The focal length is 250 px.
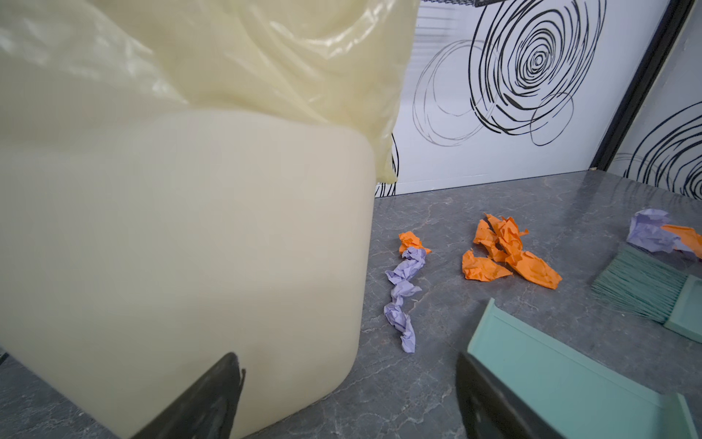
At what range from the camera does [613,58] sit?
0.56 m

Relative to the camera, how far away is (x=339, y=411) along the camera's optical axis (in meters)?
0.20

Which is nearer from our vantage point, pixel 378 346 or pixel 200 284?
pixel 200 284

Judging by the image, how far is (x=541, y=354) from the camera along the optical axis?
23.7 cm

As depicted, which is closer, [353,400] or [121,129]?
[121,129]

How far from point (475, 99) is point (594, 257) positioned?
35.8 centimetres

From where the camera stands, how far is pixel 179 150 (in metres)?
0.07

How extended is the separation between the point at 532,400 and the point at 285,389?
203 mm

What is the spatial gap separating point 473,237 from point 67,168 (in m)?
0.44

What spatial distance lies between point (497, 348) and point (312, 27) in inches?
11.28

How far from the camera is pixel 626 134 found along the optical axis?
646 millimetres

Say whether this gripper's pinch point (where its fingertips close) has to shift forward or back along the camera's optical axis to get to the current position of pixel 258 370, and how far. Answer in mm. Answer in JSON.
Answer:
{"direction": "forward", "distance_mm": 49}

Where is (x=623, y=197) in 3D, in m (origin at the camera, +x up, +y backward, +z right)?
(0.052, -0.522, 0.585)

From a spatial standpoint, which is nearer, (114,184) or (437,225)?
(114,184)

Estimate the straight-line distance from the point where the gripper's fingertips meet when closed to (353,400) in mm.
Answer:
141

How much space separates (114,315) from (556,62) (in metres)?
0.79

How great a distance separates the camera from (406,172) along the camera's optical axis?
0.57 meters

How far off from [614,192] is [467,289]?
51.7 cm

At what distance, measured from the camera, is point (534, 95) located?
0.56 metres

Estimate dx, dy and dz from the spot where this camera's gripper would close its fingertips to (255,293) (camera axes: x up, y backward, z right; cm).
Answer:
(2.0, -2.0, -4.2)

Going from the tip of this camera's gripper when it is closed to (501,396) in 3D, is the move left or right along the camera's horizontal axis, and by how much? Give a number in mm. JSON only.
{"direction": "right", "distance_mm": 44}

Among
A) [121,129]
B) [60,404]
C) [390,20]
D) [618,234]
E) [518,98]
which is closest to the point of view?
[121,129]

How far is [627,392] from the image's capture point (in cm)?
20.9

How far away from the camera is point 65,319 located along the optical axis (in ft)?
0.29

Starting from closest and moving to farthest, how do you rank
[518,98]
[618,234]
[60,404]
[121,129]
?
[121,129] → [60,404] → [618,234] → [518,98]

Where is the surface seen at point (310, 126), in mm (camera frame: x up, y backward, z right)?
(33, -89, -14)

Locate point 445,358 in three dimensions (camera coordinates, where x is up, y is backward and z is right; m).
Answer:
(-0.120, -0.234, 0.092)
